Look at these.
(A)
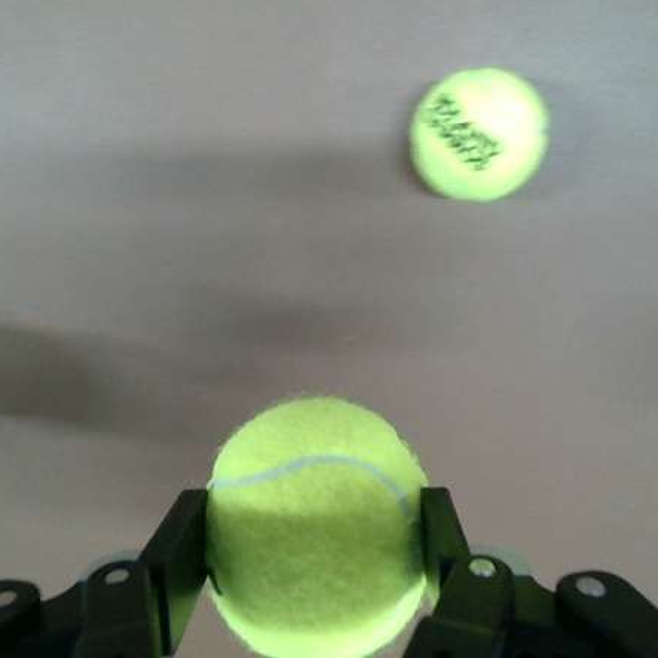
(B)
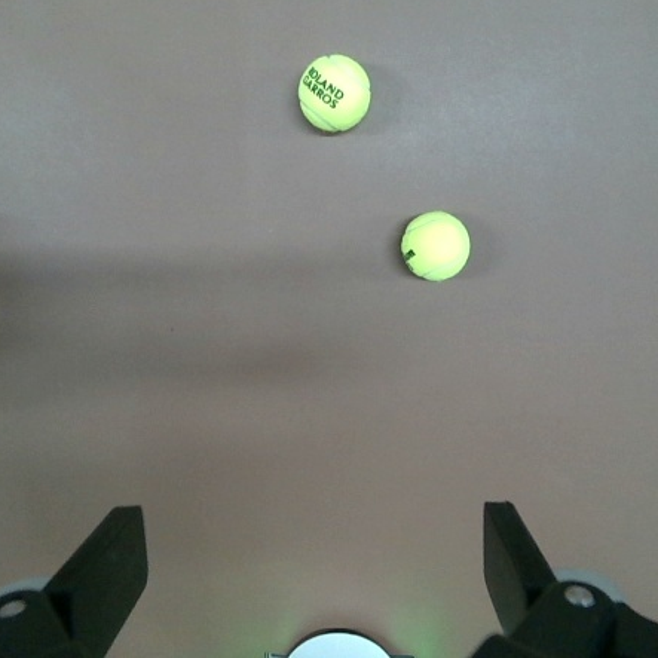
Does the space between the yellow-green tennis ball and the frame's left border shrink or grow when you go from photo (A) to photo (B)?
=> Shrink.
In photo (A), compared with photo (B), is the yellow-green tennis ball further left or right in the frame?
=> Right.
